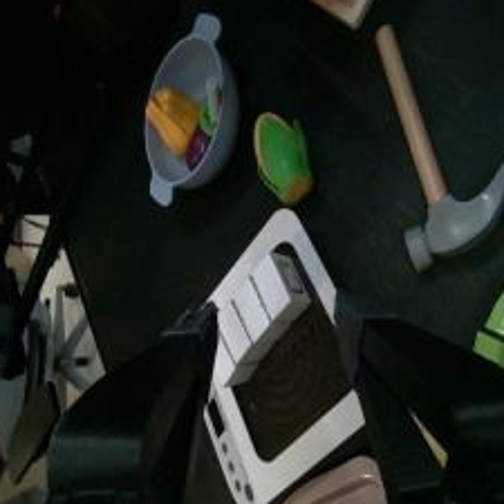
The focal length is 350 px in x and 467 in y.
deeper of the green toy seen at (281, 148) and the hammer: The green toy
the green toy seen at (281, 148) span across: 4.3 centimetres
